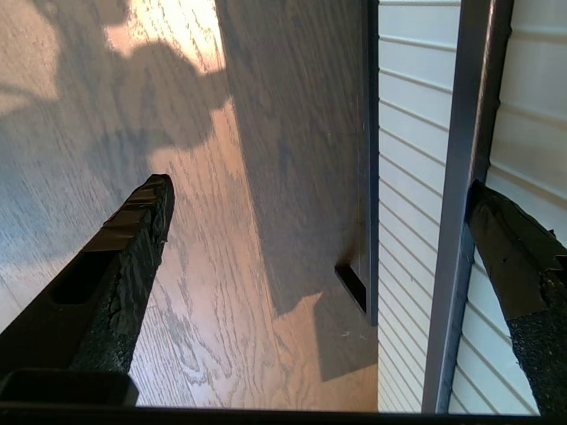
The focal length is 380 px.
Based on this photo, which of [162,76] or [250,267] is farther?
[250,267]

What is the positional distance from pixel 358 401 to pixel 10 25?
68.6 cm

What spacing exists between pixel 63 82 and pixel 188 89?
0.334 ft

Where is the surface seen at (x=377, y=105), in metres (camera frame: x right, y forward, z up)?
(0.071, 0.289, 0.082)

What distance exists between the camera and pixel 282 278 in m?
0.480

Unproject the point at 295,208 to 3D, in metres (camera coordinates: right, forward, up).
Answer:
(0.014, 0.437, 0.004)

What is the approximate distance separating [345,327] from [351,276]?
0.368 feet

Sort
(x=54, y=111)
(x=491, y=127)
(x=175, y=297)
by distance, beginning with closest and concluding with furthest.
1. (x=491, y=127)
2. (x=54, y=111)
3. (x=175, y=297)

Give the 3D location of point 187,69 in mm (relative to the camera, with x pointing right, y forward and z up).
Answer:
(-85, 337, 127)

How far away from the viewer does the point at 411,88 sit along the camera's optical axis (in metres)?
0.236

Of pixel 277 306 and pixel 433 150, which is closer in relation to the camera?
pixel 433 150

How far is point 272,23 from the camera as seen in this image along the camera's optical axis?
0.338 meters

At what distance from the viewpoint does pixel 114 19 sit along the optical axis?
0.304 metres

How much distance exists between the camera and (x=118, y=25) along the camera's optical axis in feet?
1.007

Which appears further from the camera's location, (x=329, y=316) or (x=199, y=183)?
(x=329, y=316)

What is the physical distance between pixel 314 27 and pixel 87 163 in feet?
0.802

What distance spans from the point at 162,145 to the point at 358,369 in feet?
1.543

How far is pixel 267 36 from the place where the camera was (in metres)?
0.343

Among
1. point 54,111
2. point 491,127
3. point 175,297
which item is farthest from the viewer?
point 175,297

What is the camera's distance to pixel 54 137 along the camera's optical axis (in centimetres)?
33.2

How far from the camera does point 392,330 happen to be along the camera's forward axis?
354mm

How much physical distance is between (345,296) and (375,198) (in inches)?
9.30

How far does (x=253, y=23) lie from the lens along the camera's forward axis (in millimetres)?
335
